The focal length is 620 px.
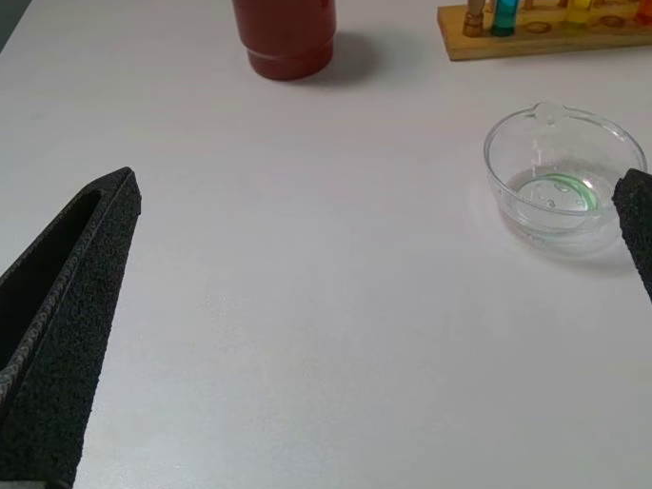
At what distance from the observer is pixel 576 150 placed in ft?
1.301

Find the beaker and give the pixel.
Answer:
(563, 178)

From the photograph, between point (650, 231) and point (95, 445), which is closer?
point (650, 231)

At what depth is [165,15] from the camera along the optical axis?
1.787 feet

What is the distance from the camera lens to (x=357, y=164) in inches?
16.08

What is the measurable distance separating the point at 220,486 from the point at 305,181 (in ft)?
0.637

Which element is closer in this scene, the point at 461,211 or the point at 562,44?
the point at 461,211

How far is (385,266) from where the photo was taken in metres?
0.353

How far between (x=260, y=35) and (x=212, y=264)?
0.188 meters

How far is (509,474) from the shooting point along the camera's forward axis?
277 mm

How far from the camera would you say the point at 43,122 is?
45.9 centimetres

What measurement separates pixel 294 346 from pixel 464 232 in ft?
0.401

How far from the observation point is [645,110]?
423 millimetres

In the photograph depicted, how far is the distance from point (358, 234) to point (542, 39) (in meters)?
0.235

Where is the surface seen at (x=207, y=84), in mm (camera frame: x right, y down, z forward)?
(-93, -126, 475)

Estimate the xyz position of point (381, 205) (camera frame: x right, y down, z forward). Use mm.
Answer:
(35, -24, 383)

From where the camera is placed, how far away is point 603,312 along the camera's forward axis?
32.4cm
